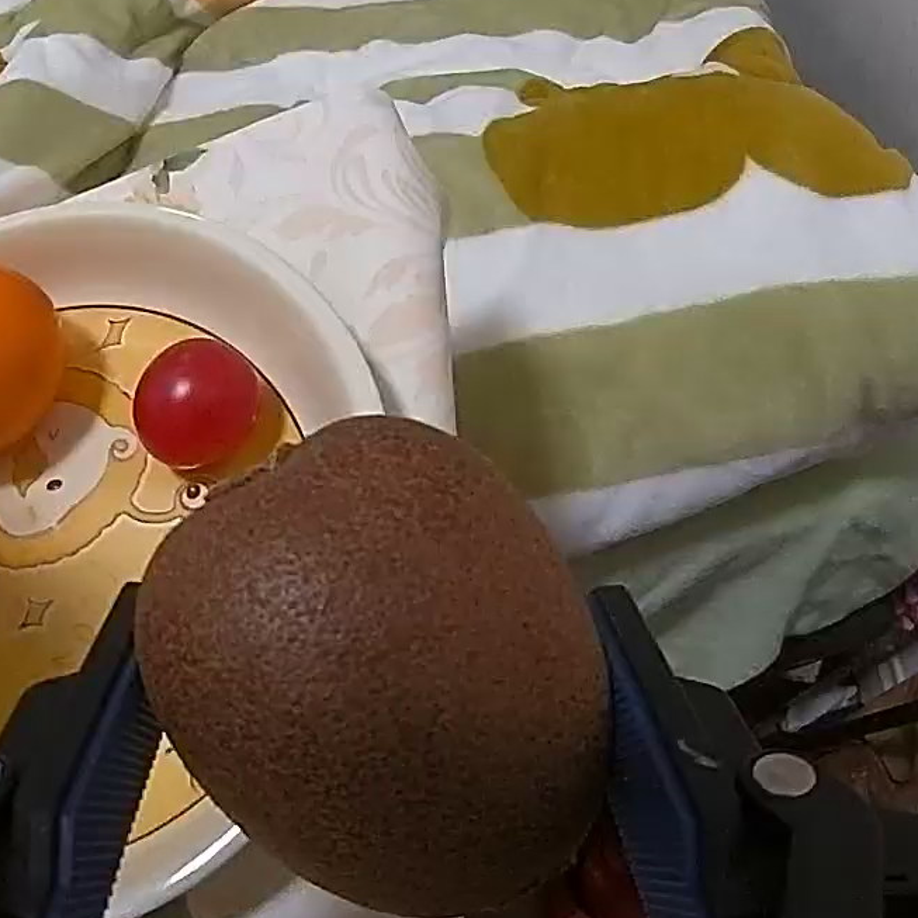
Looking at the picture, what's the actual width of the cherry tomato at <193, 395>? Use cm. Around 3.4 centimeters, I'd say.
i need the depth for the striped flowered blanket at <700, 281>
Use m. It's about 0.373 meters away.
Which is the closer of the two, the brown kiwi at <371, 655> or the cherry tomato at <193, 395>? That would be the brown kiwi.
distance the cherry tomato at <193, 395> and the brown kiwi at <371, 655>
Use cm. Around 13.2 centimeters.
